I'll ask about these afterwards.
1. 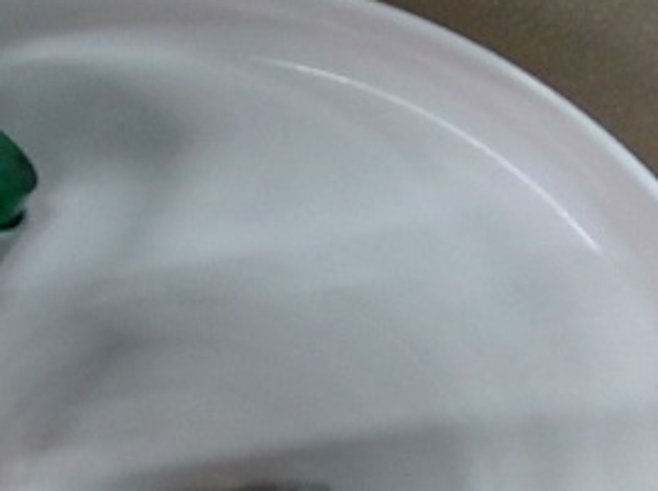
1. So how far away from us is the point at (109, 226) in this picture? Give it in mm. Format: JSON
{"value_mm": 138}
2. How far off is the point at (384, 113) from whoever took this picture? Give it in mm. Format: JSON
{"value_mm": 127}
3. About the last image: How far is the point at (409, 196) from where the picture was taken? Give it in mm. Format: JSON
{"value_mm": 133}
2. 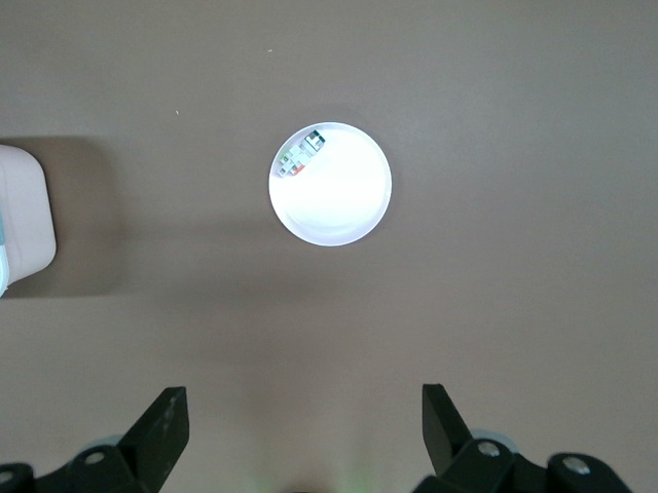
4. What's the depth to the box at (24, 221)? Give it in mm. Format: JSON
{"value_mm": 556}
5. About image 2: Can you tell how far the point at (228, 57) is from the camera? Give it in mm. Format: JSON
{"value_mm": 582}
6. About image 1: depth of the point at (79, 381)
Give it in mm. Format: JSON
{"value_mm": 147}
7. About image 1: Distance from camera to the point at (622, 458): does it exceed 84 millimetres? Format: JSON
{"value": true}
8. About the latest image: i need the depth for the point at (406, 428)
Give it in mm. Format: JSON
{"value_mm": 692}
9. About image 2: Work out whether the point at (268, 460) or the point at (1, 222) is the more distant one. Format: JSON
{"value": "point at (268, 460)"}
